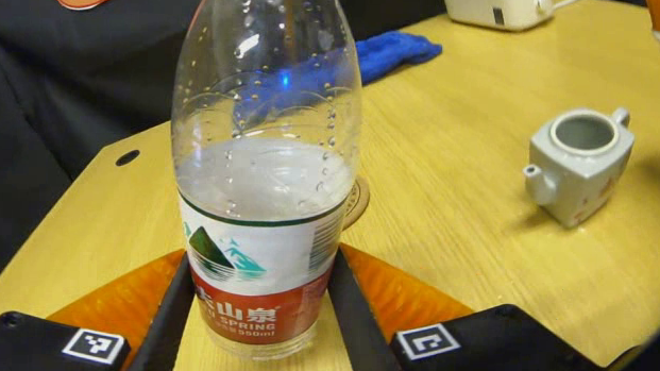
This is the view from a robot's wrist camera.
Operator: Which is farther away in this picture, pixel (62, 40) or pixel (514, 65)? Answer in JSON.
Robot: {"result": "pixel (62, 40)"}
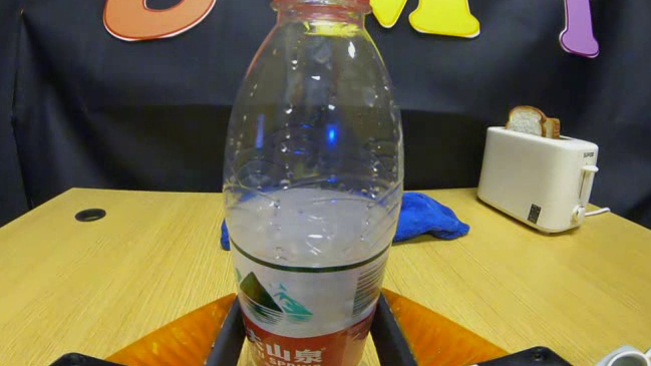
Operator: Which is farther away in this picture, pixel (504, 208) or pixel (321, 260)? Answer in JSON.
Robot: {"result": "pixel (504, 208)"}
